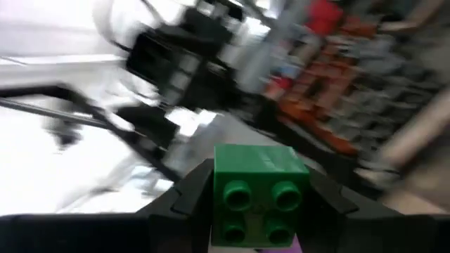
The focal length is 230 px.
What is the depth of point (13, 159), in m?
2.29
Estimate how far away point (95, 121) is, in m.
0.77
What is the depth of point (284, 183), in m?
0.08
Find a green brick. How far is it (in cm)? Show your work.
Pixel: (261, 173)
Edges: (213, 195), (301, 198)
Apparent size = √((301 - 213)² + (198 - 195)²) = 88 px
True size ≈ 2.9 cm
Distance = focal length · true size / apparent size = 230 · 2.9 / 88 = 7.6 cm
